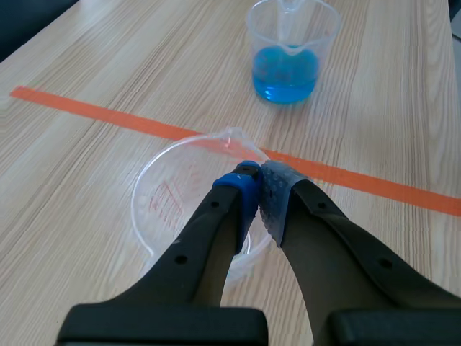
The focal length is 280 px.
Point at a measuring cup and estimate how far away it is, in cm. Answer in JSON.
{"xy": [292, 37], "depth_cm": 33.6}
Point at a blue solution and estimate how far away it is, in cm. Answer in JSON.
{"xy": [284, 77], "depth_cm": 29.8}
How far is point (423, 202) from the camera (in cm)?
25.8
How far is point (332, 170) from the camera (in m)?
0.279
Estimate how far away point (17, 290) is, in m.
0.221
